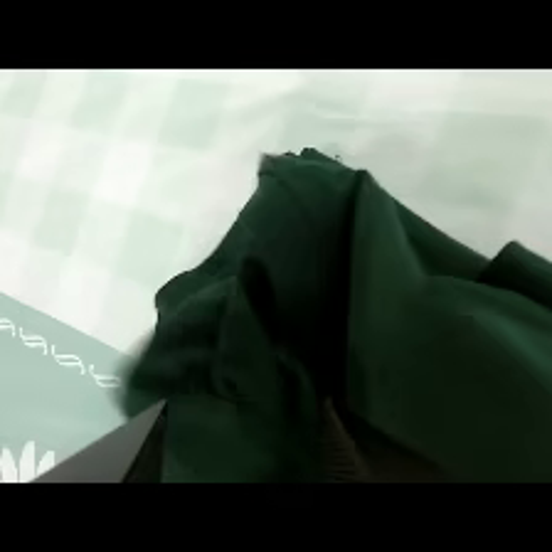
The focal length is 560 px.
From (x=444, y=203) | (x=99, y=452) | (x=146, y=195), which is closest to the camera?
(x=99, y=452)

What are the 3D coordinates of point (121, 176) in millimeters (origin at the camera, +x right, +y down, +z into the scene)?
(-69, -77, 331)

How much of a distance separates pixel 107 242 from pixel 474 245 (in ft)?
0.661

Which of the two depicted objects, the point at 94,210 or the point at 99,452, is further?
the point at 94,210

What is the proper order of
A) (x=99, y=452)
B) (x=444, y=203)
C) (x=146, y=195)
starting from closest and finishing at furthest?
(x=99, y=452) → (x=444, y=203) → (x=146, y=195)

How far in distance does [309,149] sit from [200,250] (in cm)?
7.4

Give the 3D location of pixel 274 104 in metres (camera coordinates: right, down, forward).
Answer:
(0.018, -0.101, 0.282)

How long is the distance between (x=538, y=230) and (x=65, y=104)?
293mm

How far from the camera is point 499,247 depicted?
218 millimetres

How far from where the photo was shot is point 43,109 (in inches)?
14.95

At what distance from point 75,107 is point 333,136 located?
0.613 ft

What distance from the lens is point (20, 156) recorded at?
38.5 cm

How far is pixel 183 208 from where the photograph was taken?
303 mm

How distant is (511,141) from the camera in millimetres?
221

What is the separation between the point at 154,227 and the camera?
1.026 feet

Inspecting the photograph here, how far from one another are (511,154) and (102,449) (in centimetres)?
18.6

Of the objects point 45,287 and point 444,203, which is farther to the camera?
point 45,287

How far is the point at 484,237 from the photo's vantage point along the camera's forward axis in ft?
0.723

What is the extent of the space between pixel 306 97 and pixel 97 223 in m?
0.143

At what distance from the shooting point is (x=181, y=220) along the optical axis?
30.3cm

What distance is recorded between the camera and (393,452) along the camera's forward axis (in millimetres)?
148

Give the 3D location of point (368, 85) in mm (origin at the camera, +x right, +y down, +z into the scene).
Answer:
(59, -101, 257)

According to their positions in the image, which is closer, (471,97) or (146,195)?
(471,97)
